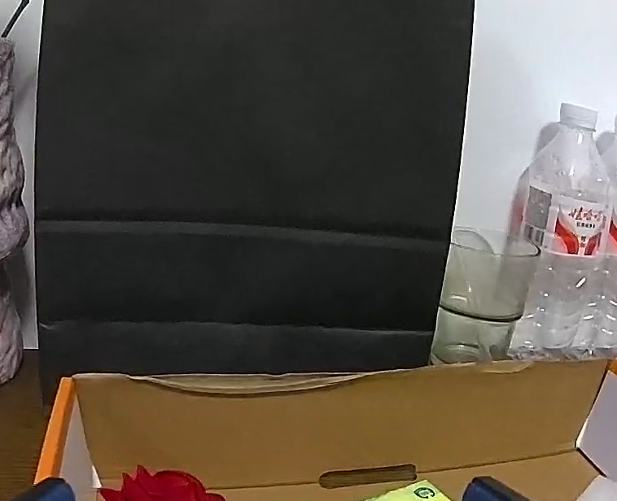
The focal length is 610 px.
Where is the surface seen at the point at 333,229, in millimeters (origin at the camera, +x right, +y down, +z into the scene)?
(15, -13, 370)

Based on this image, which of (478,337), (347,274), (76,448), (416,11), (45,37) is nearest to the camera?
(76,448)

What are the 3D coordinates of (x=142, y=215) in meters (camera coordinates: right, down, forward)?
(-0.097, -0.022, 0.350)

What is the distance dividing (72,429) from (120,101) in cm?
18.5

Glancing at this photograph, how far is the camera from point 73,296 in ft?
1.150

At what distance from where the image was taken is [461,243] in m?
0.510

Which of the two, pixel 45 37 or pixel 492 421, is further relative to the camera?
pixel 492 421

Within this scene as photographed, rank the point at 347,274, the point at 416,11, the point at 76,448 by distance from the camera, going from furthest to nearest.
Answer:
the point at 347,274
the point at 416,11
the point at 76,448

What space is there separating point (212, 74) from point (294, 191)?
3.32 inches

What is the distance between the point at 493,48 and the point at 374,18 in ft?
0.579

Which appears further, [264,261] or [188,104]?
[264,261]

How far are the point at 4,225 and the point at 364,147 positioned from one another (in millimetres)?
231

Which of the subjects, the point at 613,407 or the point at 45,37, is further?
the point at 613,407

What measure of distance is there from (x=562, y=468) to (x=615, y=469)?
0.036 m

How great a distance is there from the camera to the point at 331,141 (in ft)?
1.170

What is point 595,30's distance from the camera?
0.480 meters

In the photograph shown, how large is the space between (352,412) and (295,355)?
0.252 feet

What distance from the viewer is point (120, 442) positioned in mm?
289

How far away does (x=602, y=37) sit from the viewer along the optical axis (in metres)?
0.482

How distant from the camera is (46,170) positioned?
330 millimetres

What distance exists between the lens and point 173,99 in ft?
1.110

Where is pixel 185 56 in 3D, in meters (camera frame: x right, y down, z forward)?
(-0.068, -0.113, 0.334)

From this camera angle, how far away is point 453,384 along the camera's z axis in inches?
13.06
